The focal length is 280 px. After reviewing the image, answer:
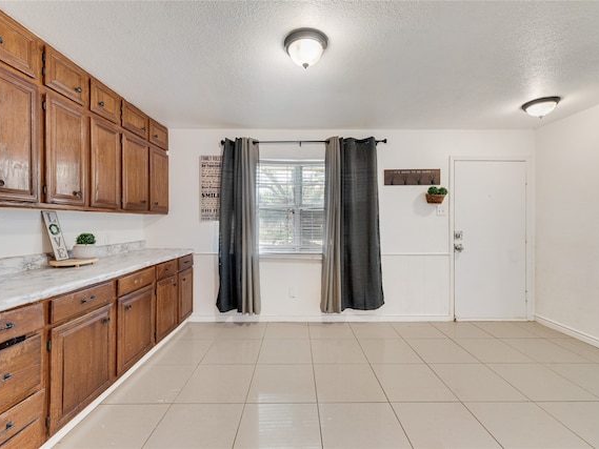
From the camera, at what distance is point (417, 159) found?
139 inches

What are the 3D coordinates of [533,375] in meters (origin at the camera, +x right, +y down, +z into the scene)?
(1.91, 1.24, 2.33)

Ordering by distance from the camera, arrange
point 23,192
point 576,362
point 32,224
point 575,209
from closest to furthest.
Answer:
1. point 23,192
2. point 32,224
3. point 576,362
4. point 575,209

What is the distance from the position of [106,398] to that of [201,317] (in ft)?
4.88

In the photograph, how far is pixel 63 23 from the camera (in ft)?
5.19

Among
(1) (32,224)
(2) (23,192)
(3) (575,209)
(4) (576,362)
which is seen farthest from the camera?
(3) (575,209)

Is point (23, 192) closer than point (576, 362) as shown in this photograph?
Yes

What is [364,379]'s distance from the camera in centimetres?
225

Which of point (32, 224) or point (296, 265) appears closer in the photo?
point (32, 224)

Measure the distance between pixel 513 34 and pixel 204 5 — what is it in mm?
1834

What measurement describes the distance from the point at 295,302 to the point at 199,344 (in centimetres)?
120

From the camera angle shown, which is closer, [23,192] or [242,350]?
[23,192]

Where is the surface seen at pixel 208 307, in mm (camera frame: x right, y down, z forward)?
(-1131, 1037, 3439)

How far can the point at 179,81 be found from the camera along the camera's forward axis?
2265 millimetres

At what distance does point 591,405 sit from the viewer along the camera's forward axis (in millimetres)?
1964

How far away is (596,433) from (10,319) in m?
3.24

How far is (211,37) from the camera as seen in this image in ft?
5.67

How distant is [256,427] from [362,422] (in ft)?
2.19

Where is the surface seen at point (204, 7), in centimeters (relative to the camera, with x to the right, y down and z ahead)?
(-52, -118, 150)

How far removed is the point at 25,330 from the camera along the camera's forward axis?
4.32 feet

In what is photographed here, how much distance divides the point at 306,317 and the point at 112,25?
3.21 m

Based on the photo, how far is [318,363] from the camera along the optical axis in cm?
249

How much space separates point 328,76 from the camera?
2.21 meters
